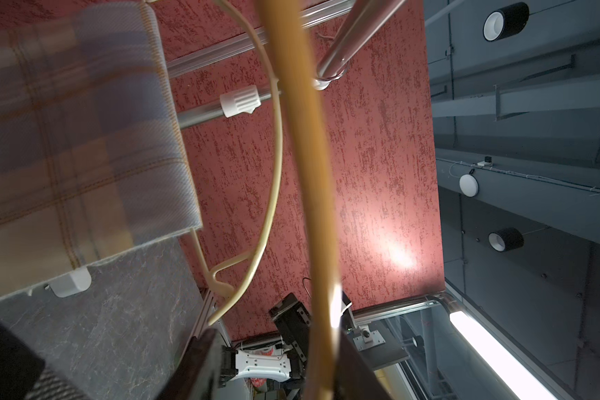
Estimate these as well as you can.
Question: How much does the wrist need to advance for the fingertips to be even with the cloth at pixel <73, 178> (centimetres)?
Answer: Roughly 15.2 cm.

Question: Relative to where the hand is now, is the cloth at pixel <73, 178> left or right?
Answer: The cloth at pixel <73, 178>? left.

